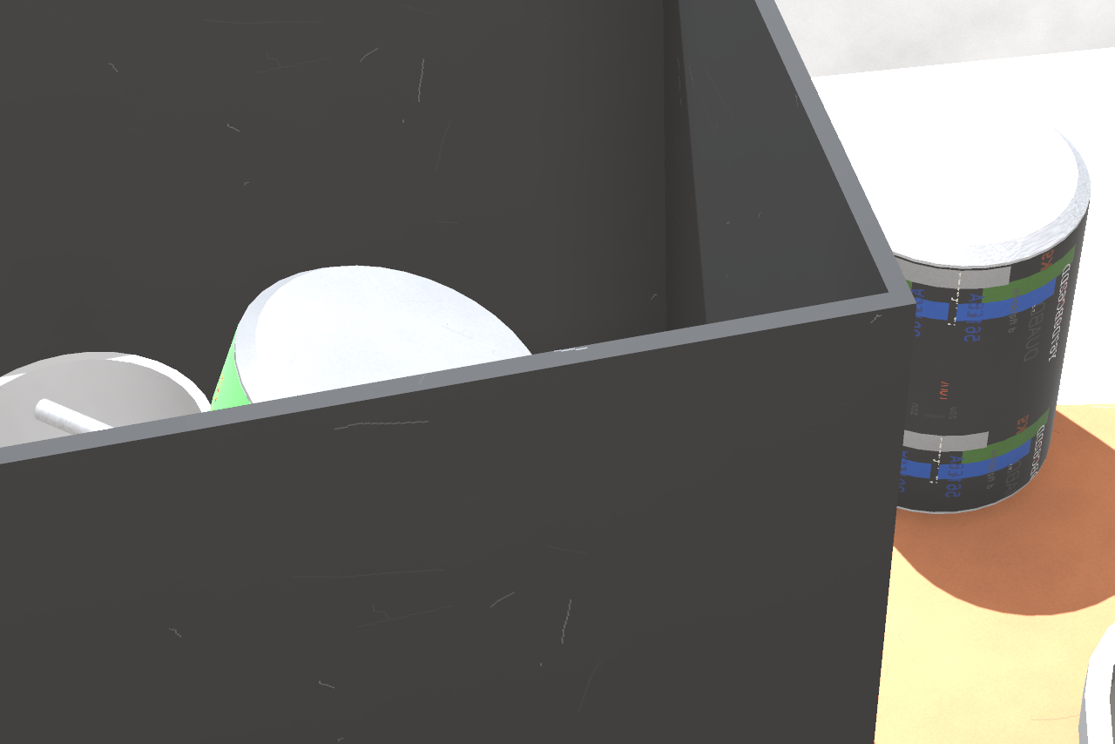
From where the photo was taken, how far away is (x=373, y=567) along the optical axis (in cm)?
46.4

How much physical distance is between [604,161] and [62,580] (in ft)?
0.855

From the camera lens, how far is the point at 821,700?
529 mm

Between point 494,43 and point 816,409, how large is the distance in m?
0.203

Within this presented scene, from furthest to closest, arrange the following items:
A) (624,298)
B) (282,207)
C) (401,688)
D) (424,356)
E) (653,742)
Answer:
(624,298) > (282,207) > (424,356) > (653,742) > (401,688)

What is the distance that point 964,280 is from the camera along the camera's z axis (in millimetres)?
621

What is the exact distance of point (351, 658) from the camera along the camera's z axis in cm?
48.3

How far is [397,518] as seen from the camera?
0.455 m

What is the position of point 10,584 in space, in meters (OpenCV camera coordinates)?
(-0.107, 0.042, 0.446)

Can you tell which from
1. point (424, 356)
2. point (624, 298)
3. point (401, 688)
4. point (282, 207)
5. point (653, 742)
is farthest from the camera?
point (624, 298)

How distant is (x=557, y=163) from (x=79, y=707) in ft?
0.803

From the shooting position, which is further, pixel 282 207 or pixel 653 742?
pixel 282 207

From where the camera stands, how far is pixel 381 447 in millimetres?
440

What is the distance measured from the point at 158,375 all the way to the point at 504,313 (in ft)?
0.406

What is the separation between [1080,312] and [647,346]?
355 millimetres

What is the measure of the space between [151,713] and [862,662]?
0.531 feet

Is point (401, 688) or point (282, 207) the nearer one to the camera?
point (401, 688)

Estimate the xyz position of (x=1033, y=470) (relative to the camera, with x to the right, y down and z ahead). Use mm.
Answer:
(146, 30, 694)

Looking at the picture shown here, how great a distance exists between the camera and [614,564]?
479 millimetres

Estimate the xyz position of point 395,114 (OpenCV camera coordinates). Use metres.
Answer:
(-0.045, -0.072, 0.632)

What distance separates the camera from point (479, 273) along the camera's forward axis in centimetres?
68.0

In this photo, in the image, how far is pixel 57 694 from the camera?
1.548 ft
